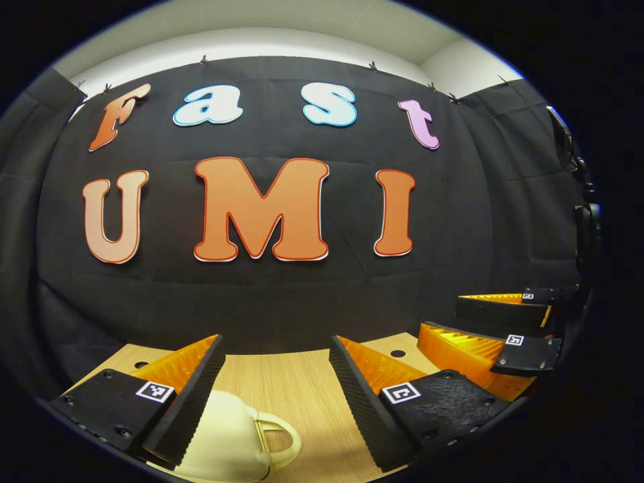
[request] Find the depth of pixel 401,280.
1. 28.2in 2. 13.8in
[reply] 1
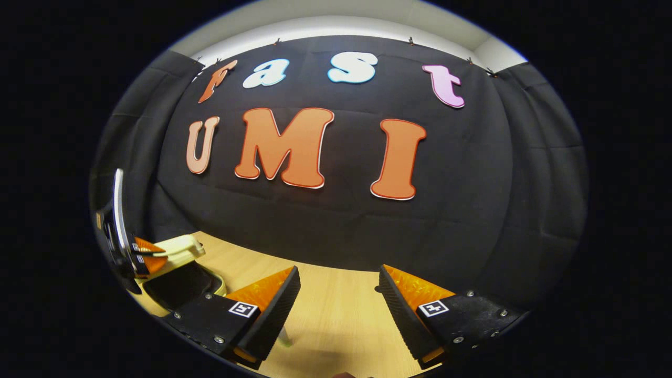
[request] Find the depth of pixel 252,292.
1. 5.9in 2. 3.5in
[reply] 2
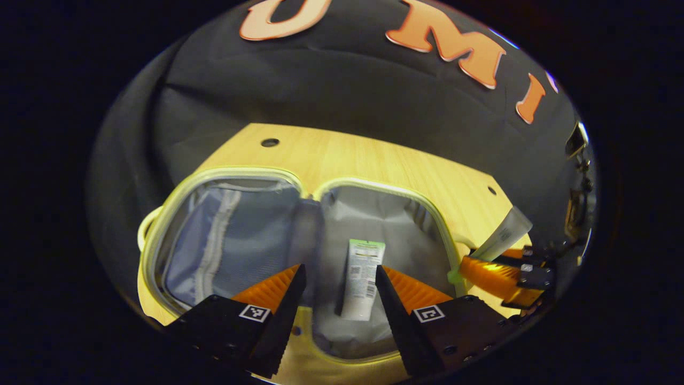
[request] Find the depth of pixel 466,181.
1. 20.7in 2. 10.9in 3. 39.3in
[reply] 1
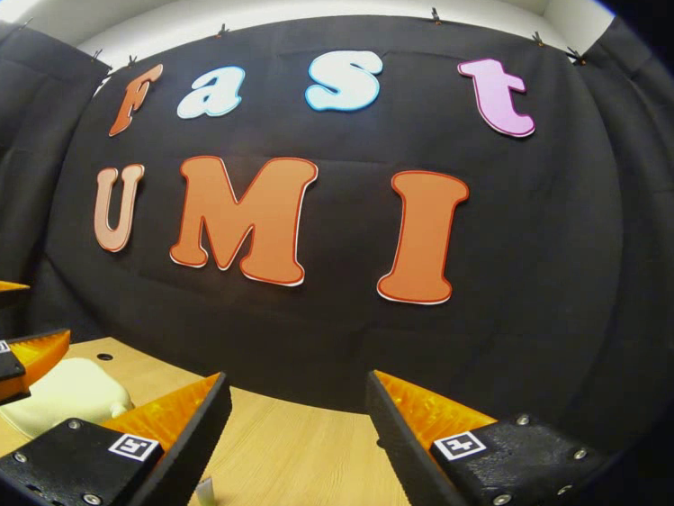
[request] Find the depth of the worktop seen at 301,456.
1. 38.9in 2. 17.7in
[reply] 2
